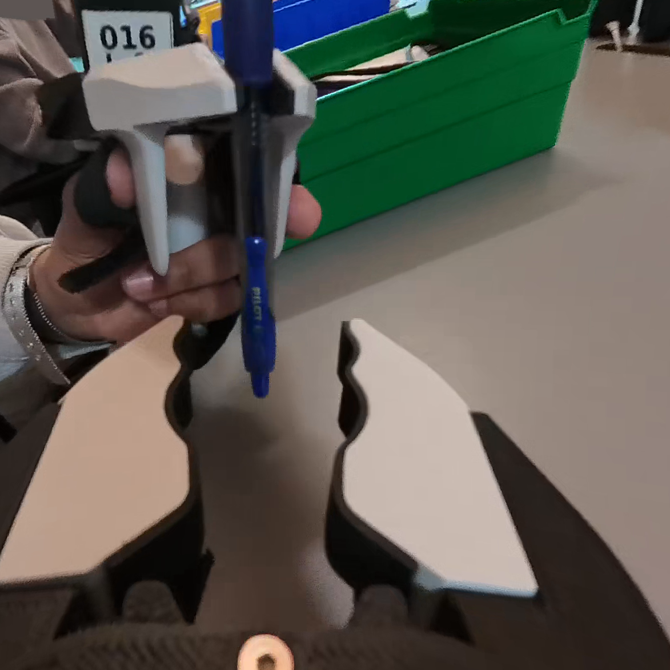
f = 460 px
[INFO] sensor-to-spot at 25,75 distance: 74 centimetres
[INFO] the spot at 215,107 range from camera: 10 centimetres
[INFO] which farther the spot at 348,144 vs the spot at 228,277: The spot at 348,144
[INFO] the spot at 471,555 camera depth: 7 centimetres
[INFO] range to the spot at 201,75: 10 centimetres
